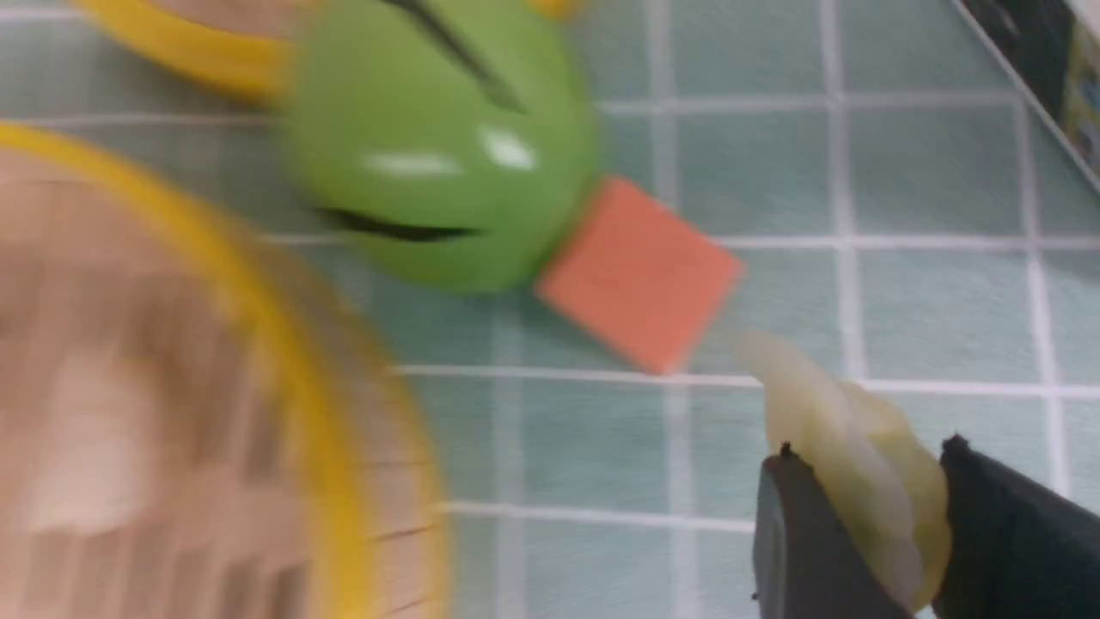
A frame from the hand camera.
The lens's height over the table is 21 centimeters.
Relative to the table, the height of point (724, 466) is 0 centimeters.
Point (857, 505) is 10 centimeters above the table.
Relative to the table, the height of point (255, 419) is 3 centimeters.
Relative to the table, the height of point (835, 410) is 9 centimeters.
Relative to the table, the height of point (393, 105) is 7 centimeters.
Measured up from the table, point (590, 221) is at 3 centimeters.
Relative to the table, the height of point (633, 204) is 3 centimeters.
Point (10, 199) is 4 centimeters above the table.
